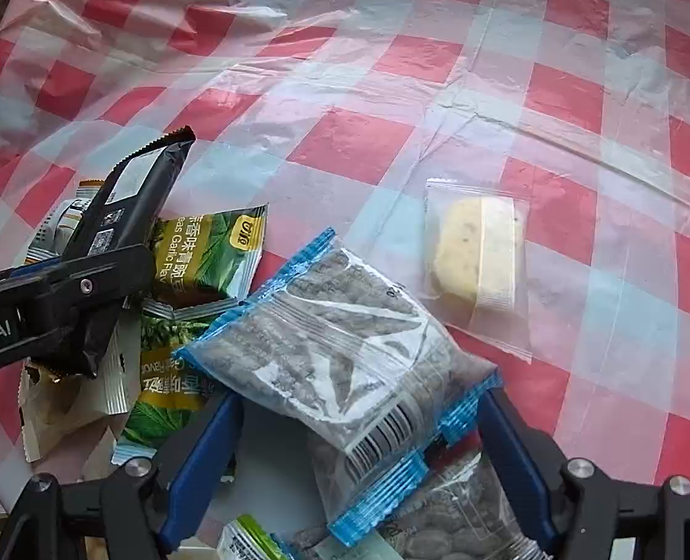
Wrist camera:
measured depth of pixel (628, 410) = 116 mm.
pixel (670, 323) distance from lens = 131 mm.
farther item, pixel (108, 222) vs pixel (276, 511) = Pixel (108, 222).
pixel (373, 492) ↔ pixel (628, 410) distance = 111 mm.
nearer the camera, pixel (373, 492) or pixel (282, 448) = Pixel (373, 492).
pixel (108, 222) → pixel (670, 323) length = 266 mm.
